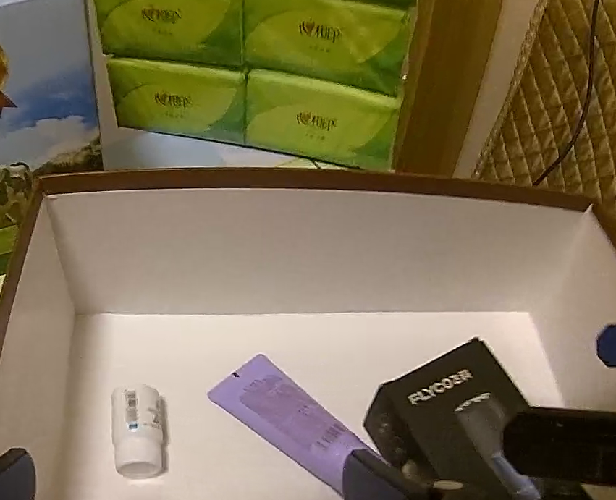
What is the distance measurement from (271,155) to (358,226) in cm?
20.2

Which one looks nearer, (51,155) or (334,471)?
(334,471)

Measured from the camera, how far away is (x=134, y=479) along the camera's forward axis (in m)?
0.262

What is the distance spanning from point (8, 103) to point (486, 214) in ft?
0.949

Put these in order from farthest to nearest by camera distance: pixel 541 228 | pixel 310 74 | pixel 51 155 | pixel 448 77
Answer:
1. pixel 448 77
2. pixel 310 74
3. pixel 541 228
4. pixel 51 155

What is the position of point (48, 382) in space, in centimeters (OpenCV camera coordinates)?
(-13.6, 6.9, 25.5)

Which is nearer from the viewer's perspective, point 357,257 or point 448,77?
point 357,257

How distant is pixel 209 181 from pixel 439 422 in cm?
17.4

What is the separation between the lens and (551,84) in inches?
28.29

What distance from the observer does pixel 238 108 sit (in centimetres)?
46.6

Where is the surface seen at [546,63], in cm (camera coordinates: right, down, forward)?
(36.1, -27.9, 71.1)

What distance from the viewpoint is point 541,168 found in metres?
0.781

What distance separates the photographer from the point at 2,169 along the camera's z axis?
29.6cm

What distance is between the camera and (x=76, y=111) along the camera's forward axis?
0.977 feet

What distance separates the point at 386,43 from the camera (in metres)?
0.399

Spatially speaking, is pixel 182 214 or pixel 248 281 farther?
pixel 248 281

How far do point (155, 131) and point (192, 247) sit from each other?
0.764ft

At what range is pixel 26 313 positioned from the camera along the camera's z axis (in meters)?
0.226

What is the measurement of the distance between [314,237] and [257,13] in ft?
0.664

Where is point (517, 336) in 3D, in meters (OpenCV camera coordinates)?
(0.159, 0.059, 0.380)

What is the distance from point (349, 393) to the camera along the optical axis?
325mm

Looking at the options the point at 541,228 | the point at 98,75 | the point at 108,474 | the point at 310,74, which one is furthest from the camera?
the point at 98,75
